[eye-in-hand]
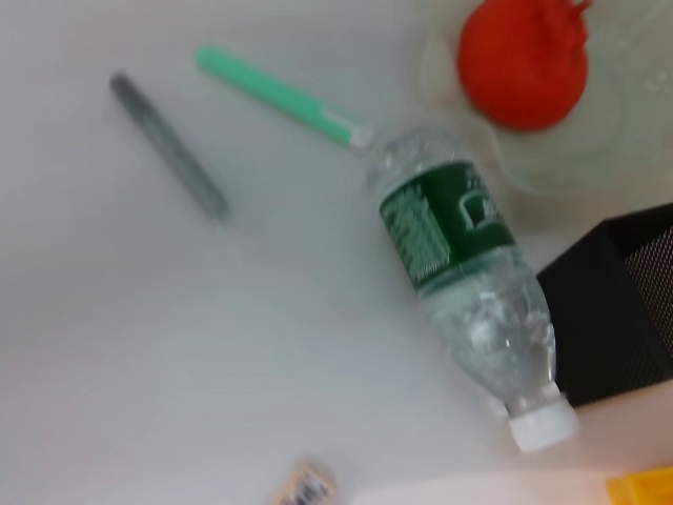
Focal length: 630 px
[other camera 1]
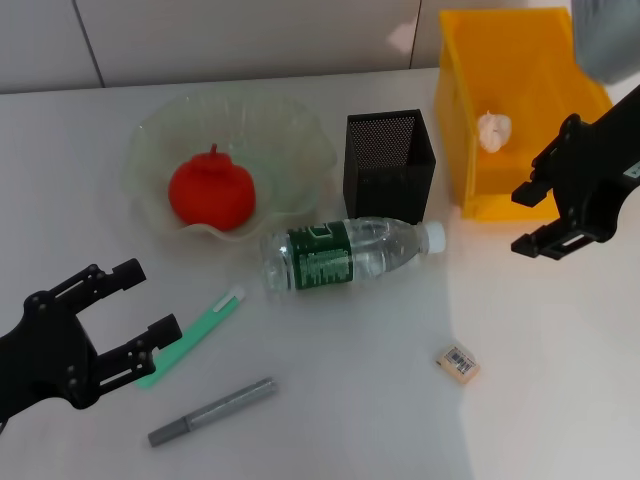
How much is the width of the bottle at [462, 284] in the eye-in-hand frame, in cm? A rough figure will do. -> 5 cm
